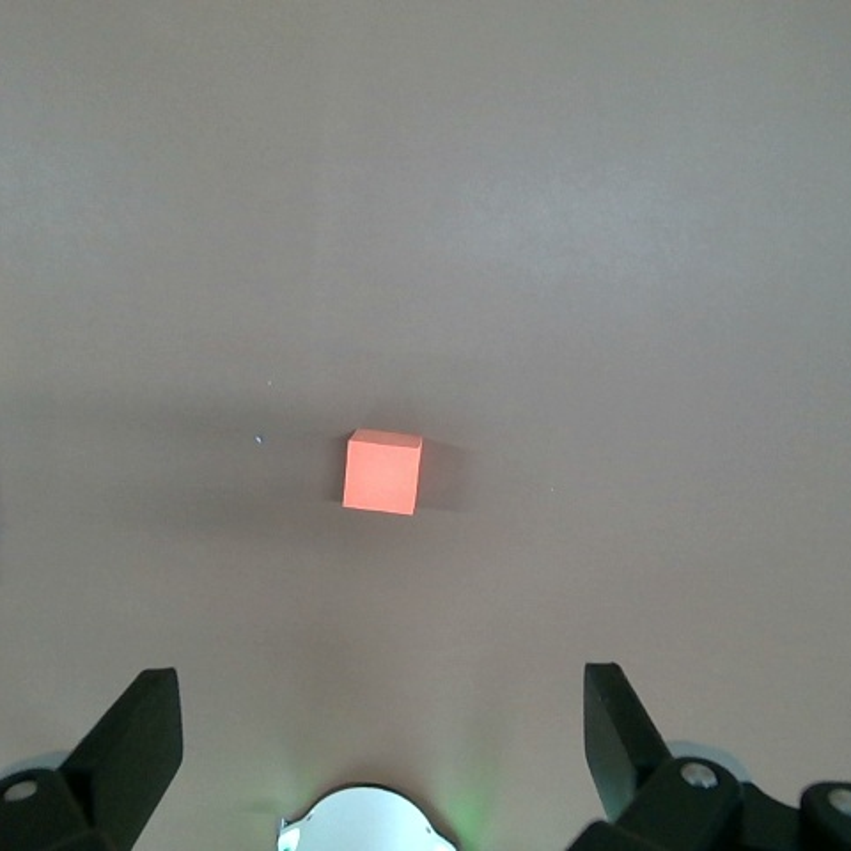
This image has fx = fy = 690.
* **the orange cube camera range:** 59 cm.
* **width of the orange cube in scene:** 6 cm.
